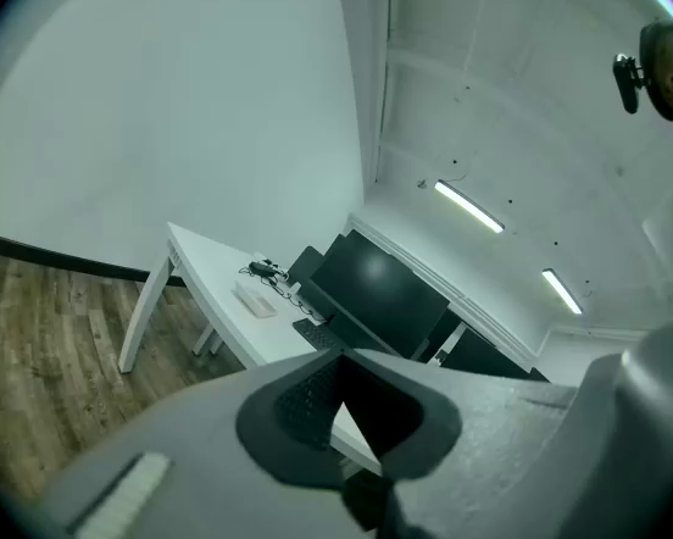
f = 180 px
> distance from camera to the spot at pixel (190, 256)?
0.4 meters
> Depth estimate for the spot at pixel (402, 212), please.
3.2 meters
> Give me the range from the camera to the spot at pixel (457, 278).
2.8 meters
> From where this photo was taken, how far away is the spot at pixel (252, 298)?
0.5 meters
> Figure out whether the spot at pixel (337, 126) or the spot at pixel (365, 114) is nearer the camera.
the spot at pixel (337, 126)
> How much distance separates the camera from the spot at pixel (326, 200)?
2.3 meters
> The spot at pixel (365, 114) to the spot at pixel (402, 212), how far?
1.9 meters
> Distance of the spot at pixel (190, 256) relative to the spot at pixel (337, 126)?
1.9 meters
